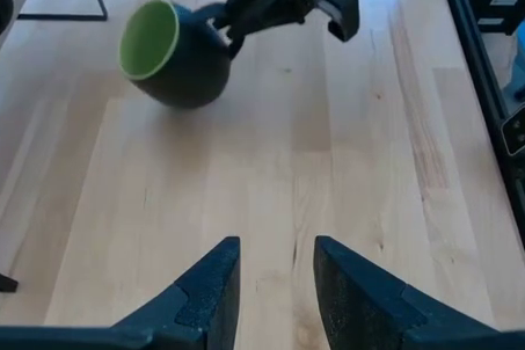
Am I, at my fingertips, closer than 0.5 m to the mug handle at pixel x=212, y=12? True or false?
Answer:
true
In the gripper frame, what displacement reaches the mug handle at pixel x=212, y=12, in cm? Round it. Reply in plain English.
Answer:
In the end effector's own frame, reaching the mug handle at pixel x=212, y=12 takes a move of 4 cm to the left, 9 cm up and 31 cm forward.
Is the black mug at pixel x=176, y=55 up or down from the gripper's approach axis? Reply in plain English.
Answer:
In the gripper's frame, the vertical direction toward the black mug at pixel x=176, y=55 is up.
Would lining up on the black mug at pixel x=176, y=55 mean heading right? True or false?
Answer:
false
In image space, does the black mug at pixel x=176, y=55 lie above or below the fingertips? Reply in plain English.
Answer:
In the shot, the black mug at pixel x=176, y=55 is above the fingertips.
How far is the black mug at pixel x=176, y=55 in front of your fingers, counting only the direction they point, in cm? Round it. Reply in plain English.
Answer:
The along-axis distance from the fingertips to the black mug at pixel x=176, y=55 works out to 27 cm.
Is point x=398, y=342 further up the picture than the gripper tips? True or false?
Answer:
False.
